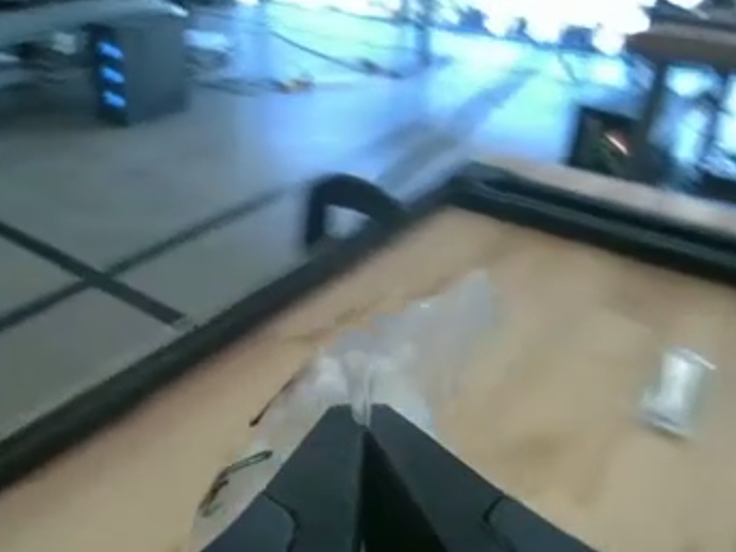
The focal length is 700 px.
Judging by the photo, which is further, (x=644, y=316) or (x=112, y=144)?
(x=112, y=144)

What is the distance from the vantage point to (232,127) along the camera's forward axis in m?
3.657

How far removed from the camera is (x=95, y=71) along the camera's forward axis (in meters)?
3.572

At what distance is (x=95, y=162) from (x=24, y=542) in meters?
3.122

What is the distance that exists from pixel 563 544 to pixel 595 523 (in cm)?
33.7

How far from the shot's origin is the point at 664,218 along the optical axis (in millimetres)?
695

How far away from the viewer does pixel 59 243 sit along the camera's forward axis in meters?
2.454

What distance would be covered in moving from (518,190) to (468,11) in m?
4.370

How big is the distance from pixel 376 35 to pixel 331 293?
16.063 ft

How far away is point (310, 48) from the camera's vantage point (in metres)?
4.928

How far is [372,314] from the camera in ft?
1.748

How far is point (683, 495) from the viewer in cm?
39.4

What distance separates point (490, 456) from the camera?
0.409 meters

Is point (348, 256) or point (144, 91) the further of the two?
point (144, 91)

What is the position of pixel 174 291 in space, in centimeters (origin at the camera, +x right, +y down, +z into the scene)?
(-63.2, 5.0, 222.1)

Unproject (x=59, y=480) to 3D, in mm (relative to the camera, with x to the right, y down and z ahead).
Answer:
(-169, 111, 361)

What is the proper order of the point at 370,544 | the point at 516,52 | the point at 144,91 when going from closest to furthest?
the point at 370,544 → the point at 144,91 → the point at 516,52
